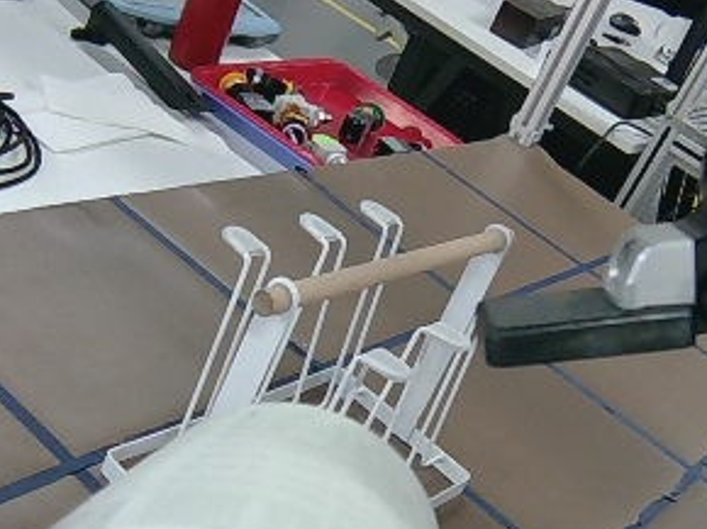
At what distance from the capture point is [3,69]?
122.6 cm

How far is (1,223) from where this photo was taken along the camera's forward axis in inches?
32.56

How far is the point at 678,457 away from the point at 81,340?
50.6cm

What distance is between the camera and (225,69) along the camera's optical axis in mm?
1413

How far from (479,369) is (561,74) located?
0.546 metres

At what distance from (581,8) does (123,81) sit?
1.740 ft

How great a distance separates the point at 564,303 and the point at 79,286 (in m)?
0.641

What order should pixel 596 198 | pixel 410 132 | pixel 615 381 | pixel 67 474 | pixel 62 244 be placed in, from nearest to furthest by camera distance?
pixel 67 474 → pixel 62 244 → pixel 615 381 → pixel 596 198 → pixel 410 132

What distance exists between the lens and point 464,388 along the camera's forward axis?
88.9cm

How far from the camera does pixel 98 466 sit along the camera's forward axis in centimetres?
65.4

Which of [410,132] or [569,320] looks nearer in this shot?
[569,320]

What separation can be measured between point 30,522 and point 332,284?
20.7cm

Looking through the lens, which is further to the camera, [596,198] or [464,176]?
[596,198]

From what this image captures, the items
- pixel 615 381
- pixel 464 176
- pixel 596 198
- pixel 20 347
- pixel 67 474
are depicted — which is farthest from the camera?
pixel 596 198

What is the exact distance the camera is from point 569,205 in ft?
4.403

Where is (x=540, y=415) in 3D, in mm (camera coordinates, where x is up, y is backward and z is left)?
(-122, -902, -151)

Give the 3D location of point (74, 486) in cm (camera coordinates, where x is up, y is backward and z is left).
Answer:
(-12.5, -63.3, 15.6)

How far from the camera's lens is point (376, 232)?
1.069 m

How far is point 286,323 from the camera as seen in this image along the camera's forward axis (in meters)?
0.547

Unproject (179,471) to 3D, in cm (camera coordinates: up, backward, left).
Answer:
(-3.0, -16.3, 2.5)

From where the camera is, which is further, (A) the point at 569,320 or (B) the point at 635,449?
(B) the point at 635,449

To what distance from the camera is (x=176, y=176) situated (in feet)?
3.863

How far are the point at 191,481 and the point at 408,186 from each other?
3.429 ft
